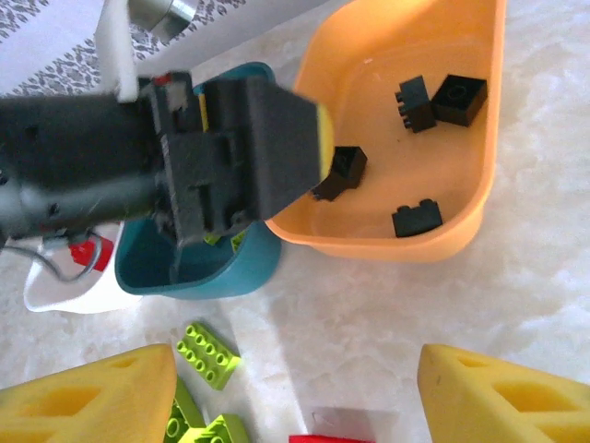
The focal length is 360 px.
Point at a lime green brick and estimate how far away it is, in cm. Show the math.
Pixel: (207, 354)
Edges: (193, 368), (223, 339)
Apparent size = sqrt((223 - 193)^2 + (368 - 339)^2) = 42 px
Physical size ≈ 3.5 cm
Distance = focal length * physical size / apparent size = 360 * 3.5 / 42 = 30.0 cm
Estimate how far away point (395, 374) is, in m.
0.242
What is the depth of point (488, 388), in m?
0.068
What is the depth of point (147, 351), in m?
0.084
